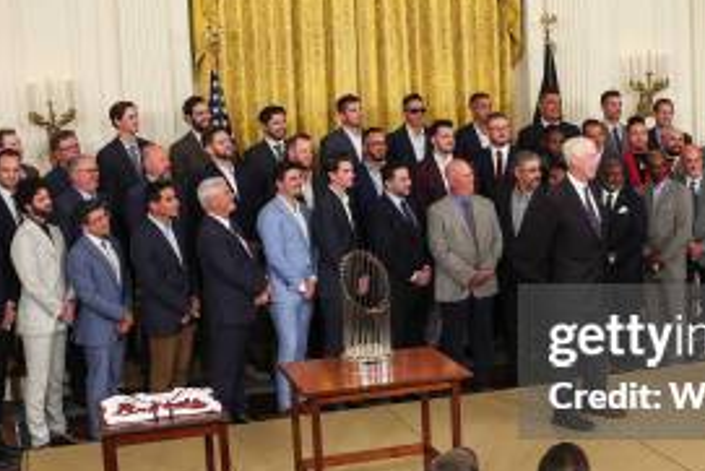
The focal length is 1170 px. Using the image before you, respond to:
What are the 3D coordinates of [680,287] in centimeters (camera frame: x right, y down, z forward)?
(241, 38, 861)

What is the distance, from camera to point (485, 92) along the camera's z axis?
10.4 m

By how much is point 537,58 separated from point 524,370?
3357 mm

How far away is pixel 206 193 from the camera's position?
24.0 feet

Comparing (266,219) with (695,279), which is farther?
(695,279)

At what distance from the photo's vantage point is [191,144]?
8.77 meters

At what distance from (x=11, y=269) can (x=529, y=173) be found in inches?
139

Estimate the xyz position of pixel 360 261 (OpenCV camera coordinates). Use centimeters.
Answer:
(5, 15, 699)

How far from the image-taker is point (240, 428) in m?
7.75

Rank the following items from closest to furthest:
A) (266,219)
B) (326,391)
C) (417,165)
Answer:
(326,391), (266,219), (417,165)

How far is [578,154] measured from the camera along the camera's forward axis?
7.23m

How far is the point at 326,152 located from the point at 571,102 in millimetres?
2809

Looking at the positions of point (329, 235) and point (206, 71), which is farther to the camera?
point (206, 71)

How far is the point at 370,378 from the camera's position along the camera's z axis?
6005mm

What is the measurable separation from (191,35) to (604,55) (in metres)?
3.82

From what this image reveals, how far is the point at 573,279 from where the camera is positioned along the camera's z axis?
7560mm

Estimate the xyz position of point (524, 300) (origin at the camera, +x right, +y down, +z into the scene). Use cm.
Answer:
(118, 44, 804)

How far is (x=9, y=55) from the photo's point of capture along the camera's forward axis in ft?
30.2

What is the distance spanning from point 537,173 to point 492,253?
24.2 inches

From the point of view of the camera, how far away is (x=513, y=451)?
696 cm

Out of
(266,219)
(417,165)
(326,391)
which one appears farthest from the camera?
(417,165)

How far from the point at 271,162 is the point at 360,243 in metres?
1.04

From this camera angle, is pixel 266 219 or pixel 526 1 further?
pixel 526 1
